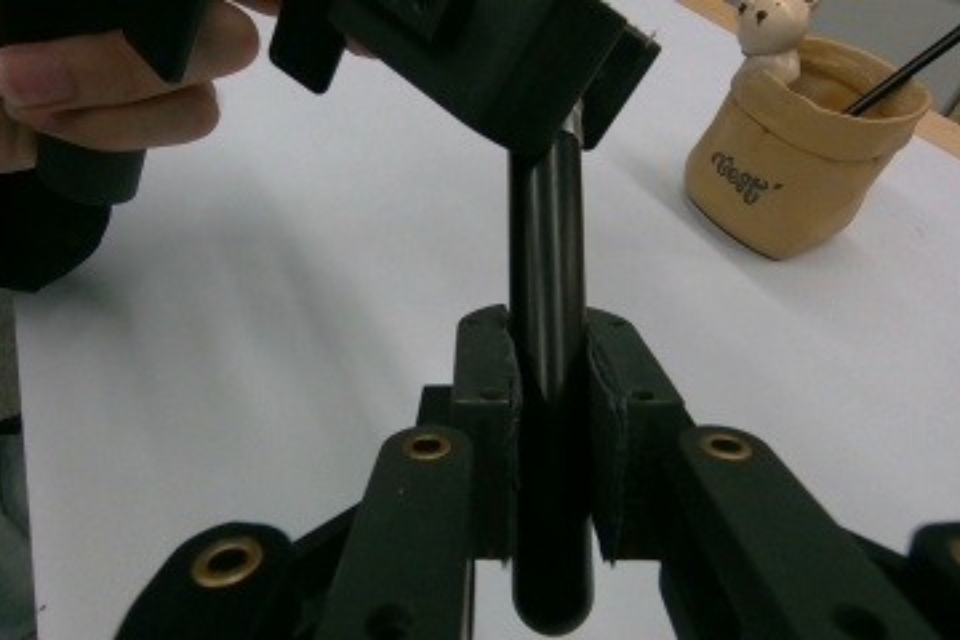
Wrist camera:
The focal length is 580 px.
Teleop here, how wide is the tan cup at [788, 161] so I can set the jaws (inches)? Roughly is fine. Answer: 3 in
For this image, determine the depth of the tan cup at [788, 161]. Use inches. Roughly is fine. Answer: 10 in
